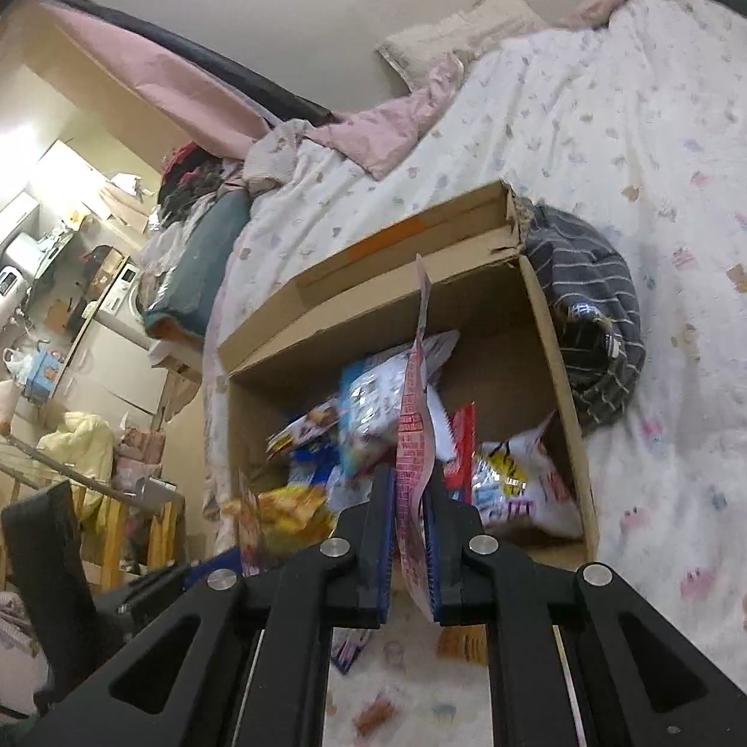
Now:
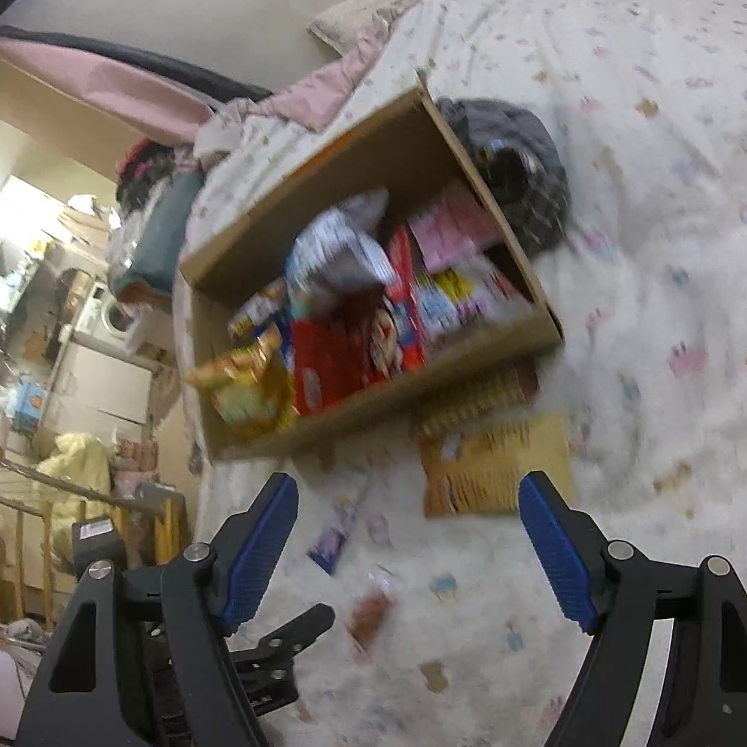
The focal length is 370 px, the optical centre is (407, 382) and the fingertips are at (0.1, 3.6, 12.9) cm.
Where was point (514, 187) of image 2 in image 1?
[585, 343]
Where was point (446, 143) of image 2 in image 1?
[530, 303]
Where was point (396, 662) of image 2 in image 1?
out of view
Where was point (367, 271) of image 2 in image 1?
[429, 447]
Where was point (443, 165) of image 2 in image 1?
[520, 310]
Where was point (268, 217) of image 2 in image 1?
[324, 335]
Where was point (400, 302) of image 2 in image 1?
[455, 487]
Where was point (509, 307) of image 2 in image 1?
[557, 511]
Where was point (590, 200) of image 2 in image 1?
[659, 379]
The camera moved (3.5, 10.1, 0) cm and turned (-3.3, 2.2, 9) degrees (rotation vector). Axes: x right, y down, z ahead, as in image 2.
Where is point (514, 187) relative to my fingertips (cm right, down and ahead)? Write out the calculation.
In image 1: (585, 343)
Lens distortion: too large to triangulate
Depth ≈ 24.9 cm
Right of the camera ≈ 8.3 cm
Down from the camera ≈ -15.1 cm
From the fingertips = (right, down, depth) − fingertips = (8.3, -15.1, 24.9) − (0.1, 3.6, 12.9) = (8.2, -18.7, 12.0) cm
Would closing now pinch that exact spot? no
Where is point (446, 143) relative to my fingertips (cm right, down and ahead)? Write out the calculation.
In image 1: (530, 303)
Lens distortion: too large to triangulate
Depth ≈ 24.7 cm
Right of the camera ≈ 3.1 cm
Down from the camera ≈ -18.9 cm
From the fingertips = (right, down, depth) − fingertips = (3.1, -18.9, 24.7) − (0.1, 3.6, 12.9) = (3.0, -22.5, 11.8) cm
Would closing now pinch that exact spot? no
